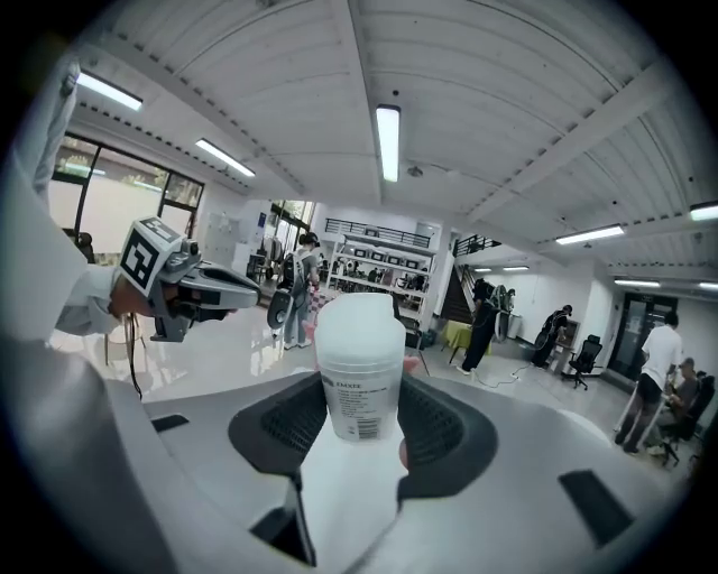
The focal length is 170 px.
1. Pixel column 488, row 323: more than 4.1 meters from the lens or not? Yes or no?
no
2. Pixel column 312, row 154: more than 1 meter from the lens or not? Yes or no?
yes
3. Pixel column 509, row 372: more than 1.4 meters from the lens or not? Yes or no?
yes
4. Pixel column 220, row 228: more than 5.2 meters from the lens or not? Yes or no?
no
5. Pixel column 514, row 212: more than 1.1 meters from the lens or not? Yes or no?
yes
